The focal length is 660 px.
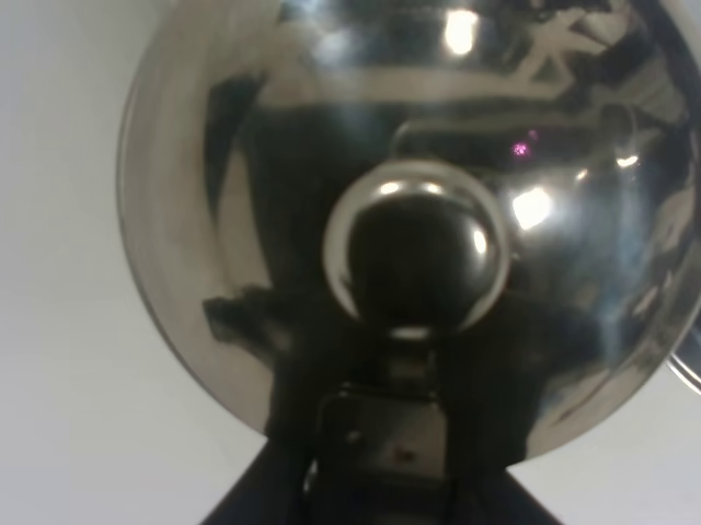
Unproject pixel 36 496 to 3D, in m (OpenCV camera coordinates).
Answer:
(-0.140, 0.106, 0.302)

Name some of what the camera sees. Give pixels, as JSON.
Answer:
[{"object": "teapot", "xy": [198, 219]}]

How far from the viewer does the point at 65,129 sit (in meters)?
0.30

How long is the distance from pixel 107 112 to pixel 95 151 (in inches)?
0.75

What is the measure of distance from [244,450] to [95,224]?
0.15 meters

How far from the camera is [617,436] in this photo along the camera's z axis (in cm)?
28.1

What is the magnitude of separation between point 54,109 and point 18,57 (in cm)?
2.5

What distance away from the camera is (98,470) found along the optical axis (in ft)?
1.05

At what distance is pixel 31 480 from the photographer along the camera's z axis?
0.984 feet

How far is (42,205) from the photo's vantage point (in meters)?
0.29

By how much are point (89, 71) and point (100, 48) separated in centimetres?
1.7

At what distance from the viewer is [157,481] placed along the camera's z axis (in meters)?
0.34

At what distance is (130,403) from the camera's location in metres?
0.33

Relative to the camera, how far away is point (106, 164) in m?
0.31

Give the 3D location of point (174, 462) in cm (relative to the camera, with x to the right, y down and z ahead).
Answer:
(-9.0, 10.4, 34.5)
